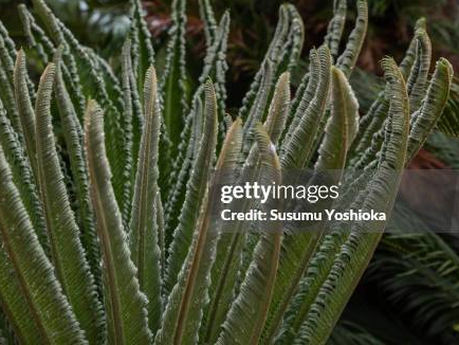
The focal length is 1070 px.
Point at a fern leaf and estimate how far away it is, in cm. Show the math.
Position in the image: (147, 204)
Edge pixels: (149, 327), (151, 67)
Span in pixels = sqrt((151 - 149)**2 + (327 - 67)**2) = 260 px
True span ~ 34.0 cm
Depth = focal length * true span / span in pixels = 1070 * 34.0 / 260 = 139.9 cm
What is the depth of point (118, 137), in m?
1.817
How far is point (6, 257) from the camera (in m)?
1.362
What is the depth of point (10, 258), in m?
1.342
